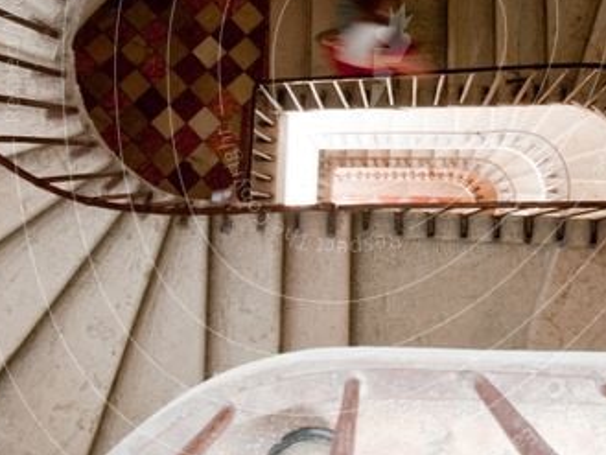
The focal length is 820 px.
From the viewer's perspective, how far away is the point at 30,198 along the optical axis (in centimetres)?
312

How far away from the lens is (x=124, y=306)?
10.6ft

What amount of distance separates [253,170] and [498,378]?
2597mm

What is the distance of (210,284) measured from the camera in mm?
3404

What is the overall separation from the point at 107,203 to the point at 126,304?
450 mm

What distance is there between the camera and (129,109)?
13.9 ft

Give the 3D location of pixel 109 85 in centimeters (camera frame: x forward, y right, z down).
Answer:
(421, -97, -73)

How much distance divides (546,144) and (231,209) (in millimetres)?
2096

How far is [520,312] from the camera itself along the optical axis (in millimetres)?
3568

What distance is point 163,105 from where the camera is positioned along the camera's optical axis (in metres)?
4.24

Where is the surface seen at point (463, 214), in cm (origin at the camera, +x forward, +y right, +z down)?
(368, 73, -6)

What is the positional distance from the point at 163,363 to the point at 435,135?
2.01 metres

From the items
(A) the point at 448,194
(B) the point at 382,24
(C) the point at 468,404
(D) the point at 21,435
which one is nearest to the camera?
(C) the point at 468,404

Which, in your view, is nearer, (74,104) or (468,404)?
(468,404)

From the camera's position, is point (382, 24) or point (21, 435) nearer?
point (21, 435)

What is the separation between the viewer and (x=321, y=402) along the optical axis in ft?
5.82

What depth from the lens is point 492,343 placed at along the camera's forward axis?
3549mm

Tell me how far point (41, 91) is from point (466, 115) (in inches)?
86.8

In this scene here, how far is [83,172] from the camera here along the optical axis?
336 cm

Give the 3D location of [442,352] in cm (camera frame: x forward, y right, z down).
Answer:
(179, 30, 26)

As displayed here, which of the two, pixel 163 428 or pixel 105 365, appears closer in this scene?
pixel 163 428

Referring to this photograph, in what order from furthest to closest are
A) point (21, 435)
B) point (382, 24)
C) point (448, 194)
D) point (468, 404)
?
point (448, 194) > point (382, 24) > point (21, 435) > point (468, 404)

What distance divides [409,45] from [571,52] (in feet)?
2.64
